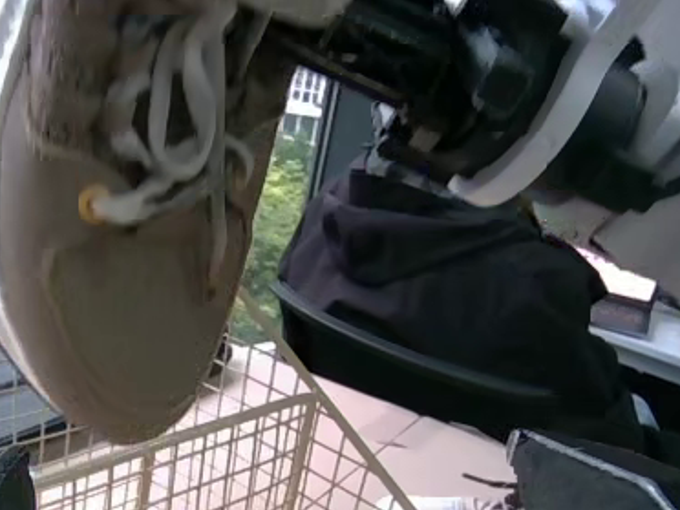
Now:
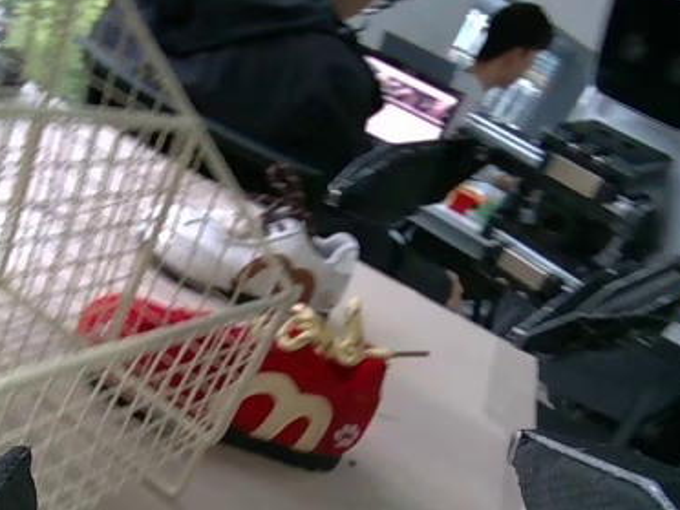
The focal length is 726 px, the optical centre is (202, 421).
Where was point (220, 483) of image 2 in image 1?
out of view
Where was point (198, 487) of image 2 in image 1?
out of view
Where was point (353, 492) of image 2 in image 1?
out of view
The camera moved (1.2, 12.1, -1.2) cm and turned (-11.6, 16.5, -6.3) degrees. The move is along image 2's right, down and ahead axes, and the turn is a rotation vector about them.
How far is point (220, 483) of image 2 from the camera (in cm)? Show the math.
In image 1: out of view, so can't triangulate
Estimated depth: about 34.5 cm
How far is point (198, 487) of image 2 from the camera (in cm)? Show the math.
In image 1: out of view, so can't triangulate
Estimated depth: about 33.5 cm
